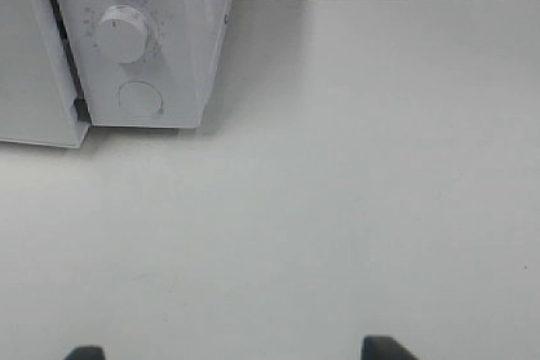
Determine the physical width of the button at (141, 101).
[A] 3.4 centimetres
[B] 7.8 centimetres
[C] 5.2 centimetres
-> A
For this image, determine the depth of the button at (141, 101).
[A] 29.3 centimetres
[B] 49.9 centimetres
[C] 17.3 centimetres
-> B
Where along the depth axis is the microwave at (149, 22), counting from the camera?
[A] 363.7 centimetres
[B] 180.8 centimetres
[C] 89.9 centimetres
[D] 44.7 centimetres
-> D
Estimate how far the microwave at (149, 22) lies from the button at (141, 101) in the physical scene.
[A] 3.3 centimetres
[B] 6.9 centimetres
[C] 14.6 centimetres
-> B
